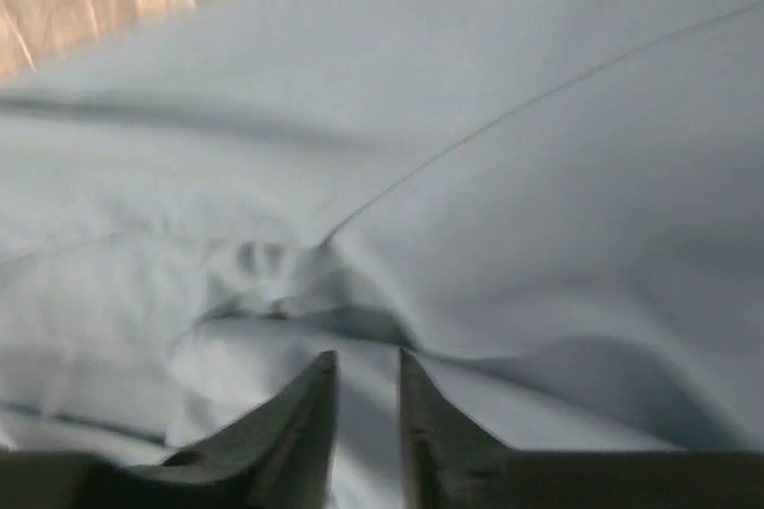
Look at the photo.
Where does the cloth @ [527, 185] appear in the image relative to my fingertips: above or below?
The cloth @ [527, 185] appears above the fingertips in the image.
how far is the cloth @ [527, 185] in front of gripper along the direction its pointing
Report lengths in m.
The cloth @ [527, 185] lies ahead of the gripper tips, along the gripper axis, by 0.053 metres.
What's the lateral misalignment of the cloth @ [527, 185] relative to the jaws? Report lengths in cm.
Lining my fingers up with the cloth @ [527, 185] takes a sideways move of 5.1 centimetres right.
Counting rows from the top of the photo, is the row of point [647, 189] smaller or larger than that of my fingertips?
The row number is smaller for point [647, 189].
